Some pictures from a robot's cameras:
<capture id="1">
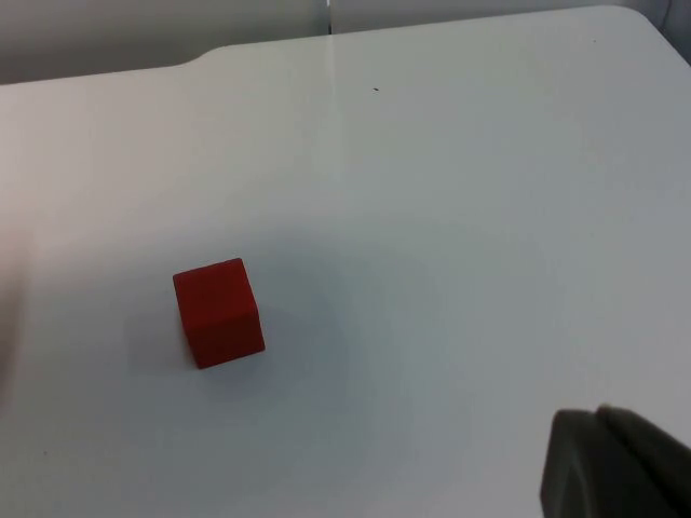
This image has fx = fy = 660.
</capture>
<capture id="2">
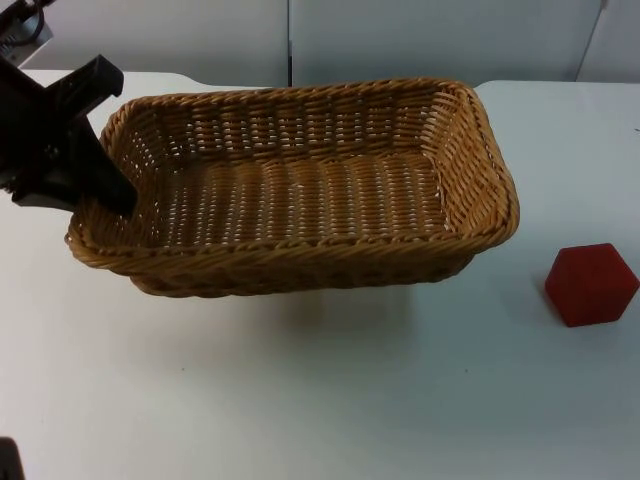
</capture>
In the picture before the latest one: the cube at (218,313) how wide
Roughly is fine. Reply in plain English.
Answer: For the cube at (218,313), the width is 0.05 metres.
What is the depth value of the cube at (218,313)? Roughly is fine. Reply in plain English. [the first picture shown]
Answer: The distance from the camera to the cube at (218,313) is 0.43 metres.
